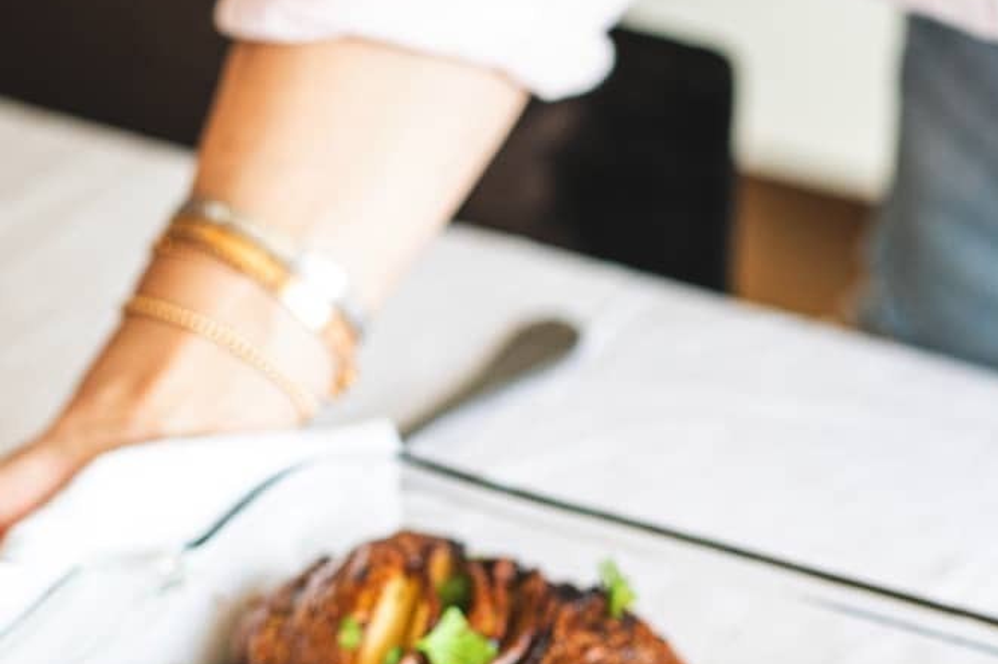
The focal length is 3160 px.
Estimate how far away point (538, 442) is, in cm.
83.5
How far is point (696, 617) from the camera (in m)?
0.721
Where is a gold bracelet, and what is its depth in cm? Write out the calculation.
Pixel: (269, 282)
Edges: (177, 215), (355, 353)
Size in pixels = √((355 - 177)² + (353 - 215)²) = 225 px
Physical size ≈ 5.2 cm
Depth = focal length × physical size / size in pixels = 3160 × 5.2 / 225 = 73.0 cm
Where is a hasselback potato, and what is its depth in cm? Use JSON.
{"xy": [459, 646], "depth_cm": 67.4}
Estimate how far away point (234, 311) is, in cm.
72.2
